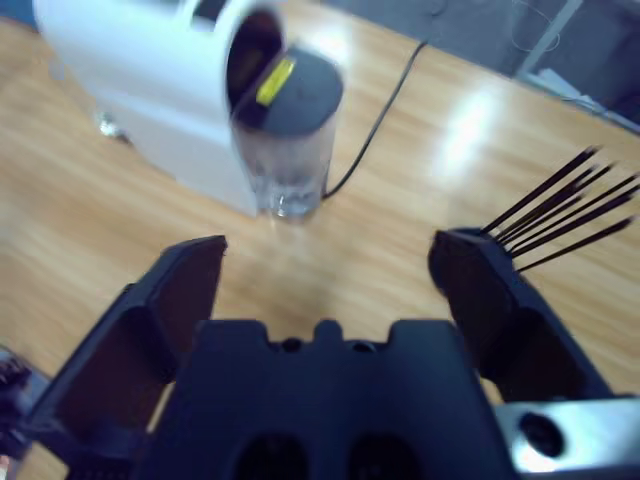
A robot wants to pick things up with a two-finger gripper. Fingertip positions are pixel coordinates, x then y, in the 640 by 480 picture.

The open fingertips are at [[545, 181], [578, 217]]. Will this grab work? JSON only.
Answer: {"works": true}

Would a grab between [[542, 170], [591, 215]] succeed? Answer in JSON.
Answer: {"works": true}

